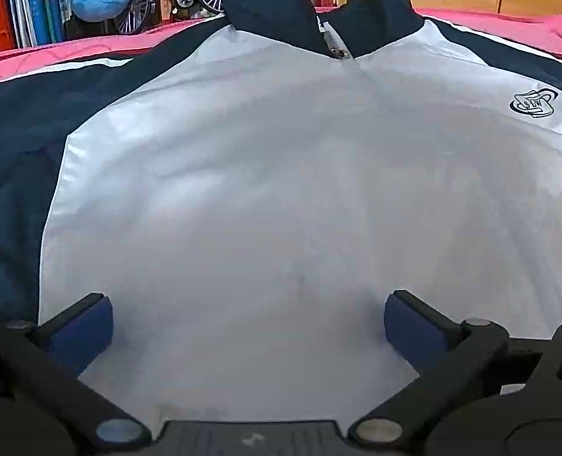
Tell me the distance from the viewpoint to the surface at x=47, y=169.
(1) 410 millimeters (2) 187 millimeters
(2)
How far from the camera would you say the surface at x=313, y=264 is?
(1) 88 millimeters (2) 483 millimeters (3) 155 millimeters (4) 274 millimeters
(3)
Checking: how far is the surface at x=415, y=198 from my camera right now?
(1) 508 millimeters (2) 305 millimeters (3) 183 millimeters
(3)
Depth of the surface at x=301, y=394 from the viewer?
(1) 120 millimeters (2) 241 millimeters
(1)
